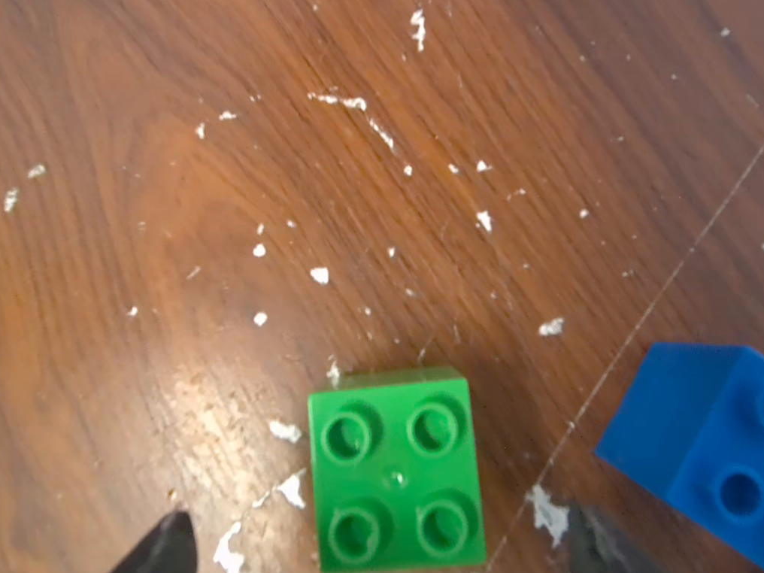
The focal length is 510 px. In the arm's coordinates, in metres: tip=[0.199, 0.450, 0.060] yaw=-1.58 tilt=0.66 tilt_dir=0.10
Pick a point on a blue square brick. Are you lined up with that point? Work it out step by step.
Blue square brick: pixel (726, 435)
Where the gripper would land if lowered vertically: (369, 539)
Offset right in the picture ≈ 0.067 m
Offset up in the picture ≈ 0.020 m
Picture right, in the arm's axes = (cos(yaw), sin(yaw)) = (cos(-1.58), sin(-1.58)) = (-0.009, -1.000)
Picture up, in the arm's axes = (-sin(yaw), cos(yaw)) = (1.000, -0.009)
Move = offset right × picture right + offset up × picture up = 0.067 × (-0.009, -1.000) + 0.020 × (1.000, -0.009) = (0.019, -0.067) m
Target = tip + move = (0.199, 0.450) + (0.019, -0.067) = (0.218, 0.383) m
Length of the move = √(0.019² + (-0.067)²) = 0.070 m
Lined up (within 0.02 m)? 0.070 ≥ 0.02, so no
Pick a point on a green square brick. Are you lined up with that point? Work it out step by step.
Green square brick: pixel (395, 450)
Where the gripper would land if lowered vertically: (369, 539)
Offset right in the picture ≈ 0.005 m
Offset up in the picture ≈ 0.015 m
Picture right, in the arm's axes = (cos(yaw), sin(yaw)) = (cos(-1.58), sin(-1.58)) = (-0.009, -1.000)
Picture up, in the arm's axes = (-sin(yaw), cos(yaw)) = (1.000, -0.009)
Move = offset right × picture right + offset up × picture up = 0.005 × (-0.009, -1.000) + 0.015 × (1.000, -0.009) = (0.015, -0.005) m
Target = tip + move = (0.199, 0.450) + (0.015, -0.005) = (0.214, 0.445) m
Length of the move = √(0.015² + (-0.005)²) = 0.016 m
Lined up (within 0.02 m)? 0.016 < 0.02, so yes
